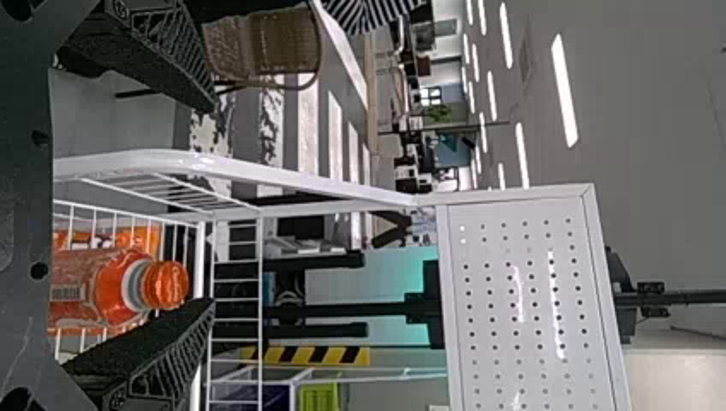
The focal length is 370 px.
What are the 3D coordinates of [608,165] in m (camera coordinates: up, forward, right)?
(0.335, 3.174, 2.118)

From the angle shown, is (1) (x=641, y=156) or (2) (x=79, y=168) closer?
(2) (x=79, y=168)

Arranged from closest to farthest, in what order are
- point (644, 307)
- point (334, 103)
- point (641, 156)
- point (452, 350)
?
point (452, 350)
point (644, 307)
point (641, 156)
point (334, 103)

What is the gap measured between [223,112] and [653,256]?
3.045 metres

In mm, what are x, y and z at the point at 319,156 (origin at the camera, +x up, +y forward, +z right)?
(505, 3961, -467)

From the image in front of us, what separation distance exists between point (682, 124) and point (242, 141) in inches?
109.68

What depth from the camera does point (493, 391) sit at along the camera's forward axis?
0.428 meters

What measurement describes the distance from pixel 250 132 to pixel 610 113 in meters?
2.947

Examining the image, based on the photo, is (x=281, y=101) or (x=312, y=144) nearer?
(x=281, y=101)

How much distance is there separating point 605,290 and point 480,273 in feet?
0.458

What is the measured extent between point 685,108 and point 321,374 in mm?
2696

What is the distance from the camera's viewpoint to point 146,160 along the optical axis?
11.00 inches

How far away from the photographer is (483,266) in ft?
1.488

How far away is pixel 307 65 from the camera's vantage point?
6.111ft

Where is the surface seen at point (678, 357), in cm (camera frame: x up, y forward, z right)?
(-72.9, 174.9, 150.3)

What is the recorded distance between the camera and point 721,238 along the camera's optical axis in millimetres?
1988

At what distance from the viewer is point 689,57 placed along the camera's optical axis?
2.233 meters

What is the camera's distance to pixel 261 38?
6.015 ft

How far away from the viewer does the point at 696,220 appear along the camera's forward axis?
217.3 cm

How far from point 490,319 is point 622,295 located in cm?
103.2

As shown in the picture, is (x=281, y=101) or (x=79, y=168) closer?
(x=79, y=168)

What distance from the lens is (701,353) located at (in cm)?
173.5

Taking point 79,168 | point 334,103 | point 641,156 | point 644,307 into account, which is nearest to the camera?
point 79,168
